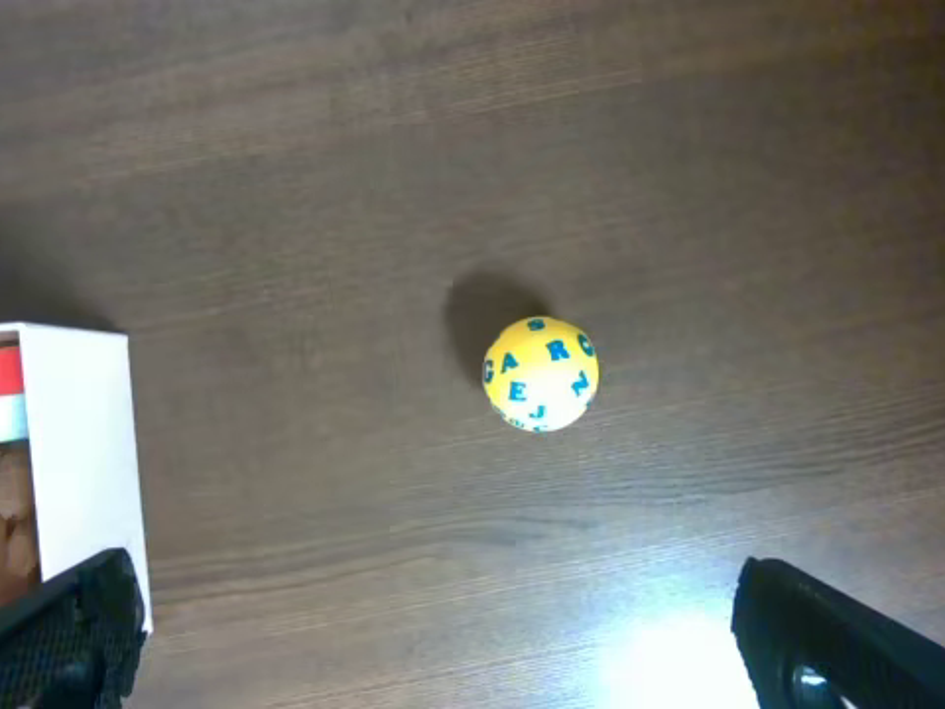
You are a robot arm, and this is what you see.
The ball has a width of 6.3 cm.
Relative to the camera, the ball sits at a depth of 34.5 cm.
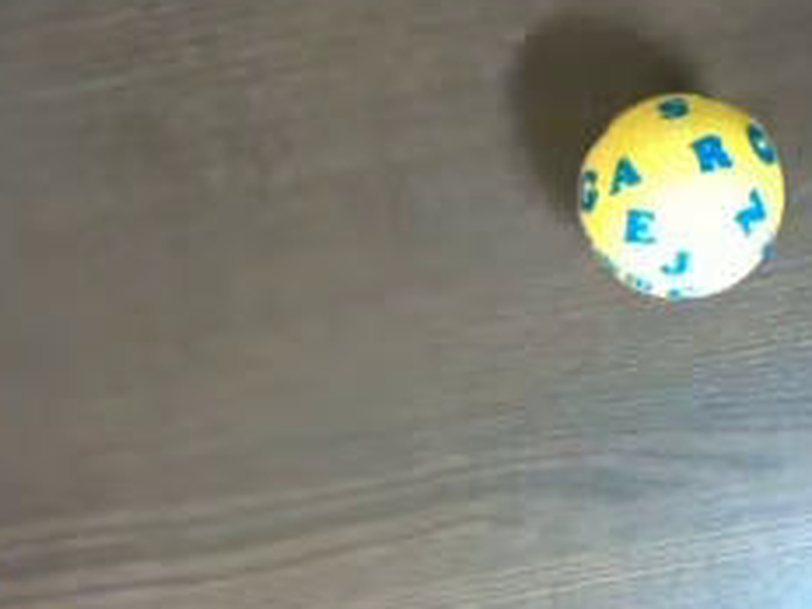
Relative to the camera, the ball sits at a depth of 34.6 cm.
